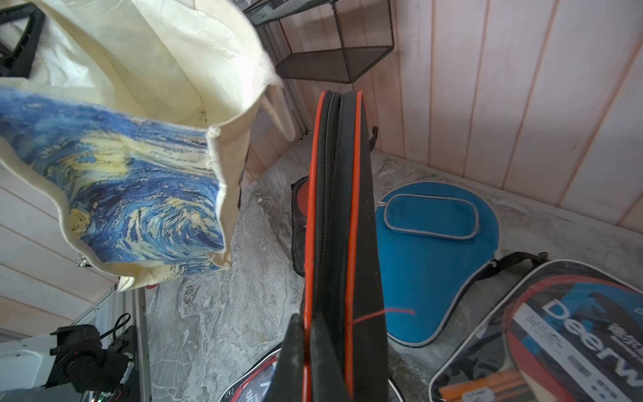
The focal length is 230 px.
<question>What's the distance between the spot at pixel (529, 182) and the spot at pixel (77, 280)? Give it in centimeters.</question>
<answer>110.8 centimeters</answer>
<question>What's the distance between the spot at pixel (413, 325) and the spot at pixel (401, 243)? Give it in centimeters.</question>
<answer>12.9 centimeters</answer>
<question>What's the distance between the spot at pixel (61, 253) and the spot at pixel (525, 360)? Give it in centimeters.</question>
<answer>97.3 centimeters</answer>
